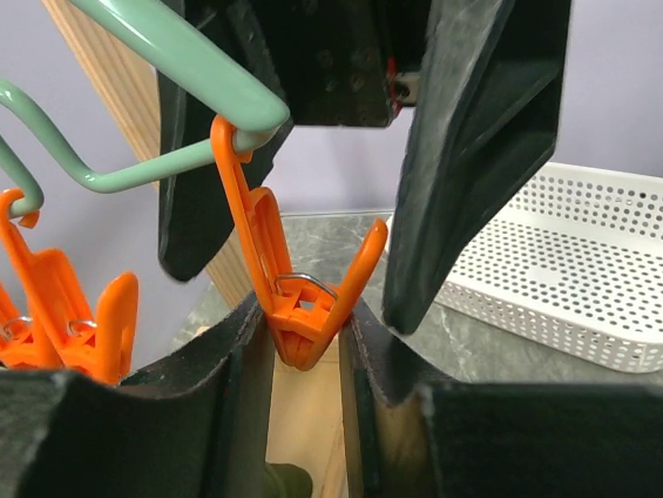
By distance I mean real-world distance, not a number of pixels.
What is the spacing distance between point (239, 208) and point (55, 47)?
56.9 cm

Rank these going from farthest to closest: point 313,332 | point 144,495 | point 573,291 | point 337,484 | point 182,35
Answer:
point 573,291 > point 337,484 > point 313,332 > point 182,35 > point 144,495

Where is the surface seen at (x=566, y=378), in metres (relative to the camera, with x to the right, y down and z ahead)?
(0.237, 0.131, 0.464)

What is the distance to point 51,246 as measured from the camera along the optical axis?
0.514 m

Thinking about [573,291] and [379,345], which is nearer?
[379,345]

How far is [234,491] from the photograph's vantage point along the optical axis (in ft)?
0.270

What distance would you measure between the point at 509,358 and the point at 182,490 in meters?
0.494

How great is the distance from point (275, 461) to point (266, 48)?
43.7 centimetres

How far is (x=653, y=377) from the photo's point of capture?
442mm

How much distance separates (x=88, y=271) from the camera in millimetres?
558

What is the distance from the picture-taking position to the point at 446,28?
0.088 m

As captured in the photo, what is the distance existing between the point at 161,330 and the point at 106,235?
16.4 centimetres

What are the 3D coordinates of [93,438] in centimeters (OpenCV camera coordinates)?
(-2.1, 1.7, 4.0)

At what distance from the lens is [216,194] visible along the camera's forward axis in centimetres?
13.4

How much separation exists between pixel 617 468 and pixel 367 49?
13.2 centimetres

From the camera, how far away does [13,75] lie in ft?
1.574

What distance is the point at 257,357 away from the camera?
105mm

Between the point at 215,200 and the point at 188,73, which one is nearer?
the point at 188,73

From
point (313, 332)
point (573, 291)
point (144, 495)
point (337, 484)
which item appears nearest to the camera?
point (144, 495)

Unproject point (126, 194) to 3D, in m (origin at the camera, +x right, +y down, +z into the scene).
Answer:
(-0.276, -0.073, 0.611)

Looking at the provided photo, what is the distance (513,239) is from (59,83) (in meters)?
0.605

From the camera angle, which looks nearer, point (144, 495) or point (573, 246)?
point (144, 495)

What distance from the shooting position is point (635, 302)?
0.502 m
